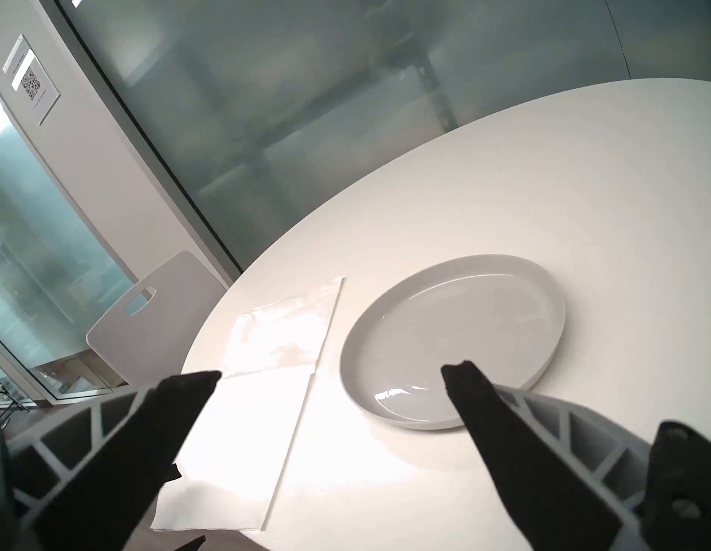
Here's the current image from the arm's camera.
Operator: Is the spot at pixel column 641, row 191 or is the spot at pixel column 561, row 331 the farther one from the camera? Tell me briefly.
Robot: The spot at pixel column 641, row 191 is the farther one.
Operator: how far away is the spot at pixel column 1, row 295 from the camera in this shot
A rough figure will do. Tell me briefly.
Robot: Depth: 235cm.
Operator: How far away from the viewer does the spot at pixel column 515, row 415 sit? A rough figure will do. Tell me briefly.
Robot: The depth is 8cm.
